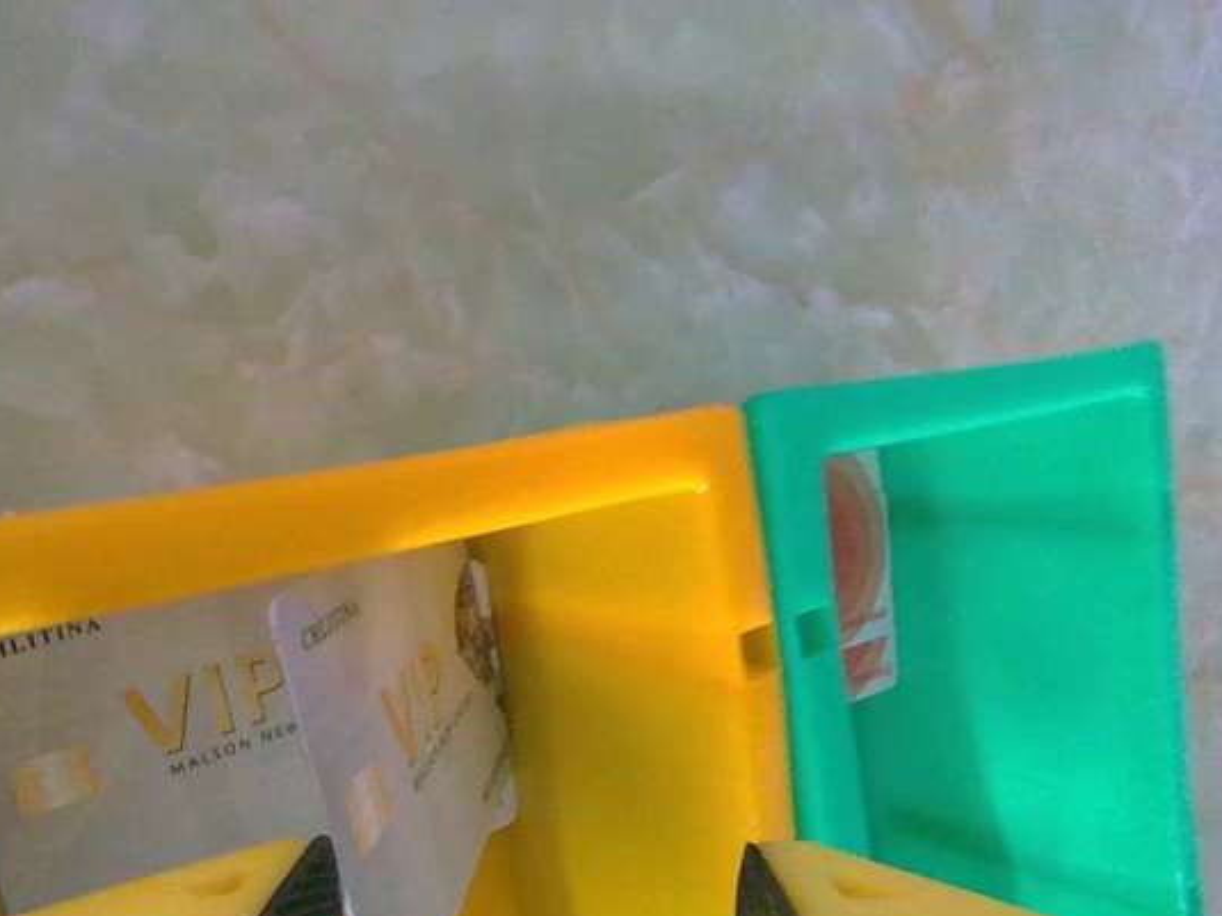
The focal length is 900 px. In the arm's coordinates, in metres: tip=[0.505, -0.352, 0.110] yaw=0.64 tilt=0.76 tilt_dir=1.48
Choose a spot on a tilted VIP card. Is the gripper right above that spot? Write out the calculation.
Tilted VIP card: pixel (403, 777)
Where the gripper would land: (396, 762)
Gap right in the picture ≈ 0.003 m
Gap up in the picture ≈ -0.003 m
Picture right, in the arm's axes = (cos(yaw), sin(yaw)) = (cos(0.64), sin(0.64)) = (0.802, 0.597)
Picture up, in the arm's axes = (-sin(yaw), cos(yaw)) = (-0.597, 0.802)
Move = gap right · picture right + gap up · picture up = 0.003 · (0.802, 0.597) + (-0.003) · (-0.597, 0.802) = (0.004, -0.001) m
New position = tip + move = (0.505, -0.352) + (0.004, -0.001) = (0.509, -0.353) m
Length of the move = √(0.004² + (-0.001)²) = 0.004 m
Lined up (within 0.02 m)? 0.004 < 0.02, so yes
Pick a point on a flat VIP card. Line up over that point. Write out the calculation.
Flat VIP card: pixel (94, 732)
Where the gripper would land: (396, 762)
Gap right in the picture ≈ -0.035 m
Gap up in the picture ≈ 0.001 m
Picture right, in the arm's axes = (cos(yaw), sin(yaw)) = (cos(0.64), sin(0.64)) = (0.802, 0.597)
Picture up, in the arm's axes = (-sin(yaw), cos(yaw)) = (-0.597, 0.802)
Move = gap right · picture right + gap up · picture up = -0.035 · (0.802, 0.597) + 0.001 · (-0.597, 0.802) = (-0.029, -0.020) m
New position = tip + move = (0.505, -0.352) + (-0.029, -0.020) = (0.476, -0.372) m
Length of the move = √((-0.029)² + (-0.020)²) = 0.035 m
Lined up before the move (within 0.02 m)? 0.035 ≥ 0.02, so no
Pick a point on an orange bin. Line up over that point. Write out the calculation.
Orange bin: pixel (620, 640)
Where the gripper would land: (396, 762)
Gap right in the picture ≈ 0.038 m
Gap up in the picture ≈ 0.016 m
Picture right, in the arm's axes = (cos(yaw), sin(yaw)) = (cos(0.64), sin(0.64)) = (0.802, 0.597)
Picture up, in the arm's axes = (-sin(yaw), cos(yaw)) = (-0.597, 0.802)
Move = gap right · picture right + gap up · picture up = 0.038 · (0.802, 0.597) + 0.016 · (-0.597, 0.802) = (0.021, 0.036) m
New position = tip + move = (0.505, -0.352) + (0.021, 0.036) = (0.526, -0.316) m
Length of the move = √(0.021² + 0.036²) = 0.042 m
Lined up before the move (within 0.02 m)? 0.042 ≥ 0.02, so no
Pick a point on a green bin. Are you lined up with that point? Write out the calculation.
Green bin: pixel (1008, 663)
Where the gripper would land: (396, 762)
Gap right in the picture ≈ 0.166 m
Gap up in the picture ≈ 0.006 m
Picture right, in the arm's axes = (cos(yaw), sin(yaw)) = (cos(0.64), sin(0.64)) = (0.802, 0.597)
Picture up, in the arm's axes = (-sin(yaw), cos(yaw)) = (-0.597, 0.802)
Move = gap right · picture right + gap up · picture up = 0.166 · (0.802, 0.597) + 0.006 · (-0.597, 0.802) = (0.130, 0.104) m
New position = tip + move = (0.505, -0.352) + (0.130, 0.104) = (0.635, -0.248) m
Length of the move = √(0.130² + 0.104²) = 0.166 m
Lined up (within 0.02 m)? 0.166 ≥ 0.02, so no
